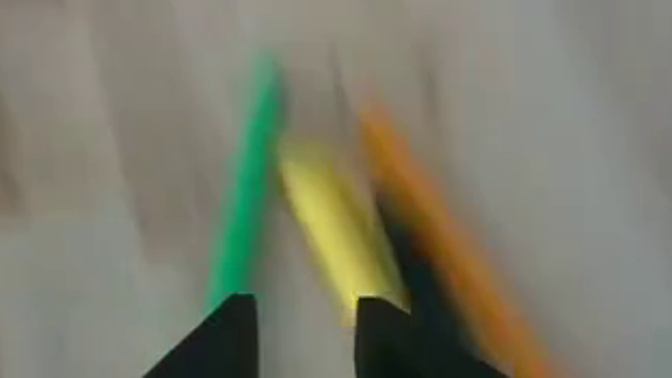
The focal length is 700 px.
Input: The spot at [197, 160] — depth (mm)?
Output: The spot at [197, 160] sits about 209 mm away.
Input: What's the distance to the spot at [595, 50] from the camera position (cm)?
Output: The spot at [595, 50] sits about 23.3 cm away.
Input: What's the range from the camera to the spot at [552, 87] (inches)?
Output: It's 8.9 in away.
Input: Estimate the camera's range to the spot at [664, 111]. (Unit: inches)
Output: It's about 8.9 in away.
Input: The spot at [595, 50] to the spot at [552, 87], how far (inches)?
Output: About 0.8 in apart.
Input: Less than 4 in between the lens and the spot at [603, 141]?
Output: Nope
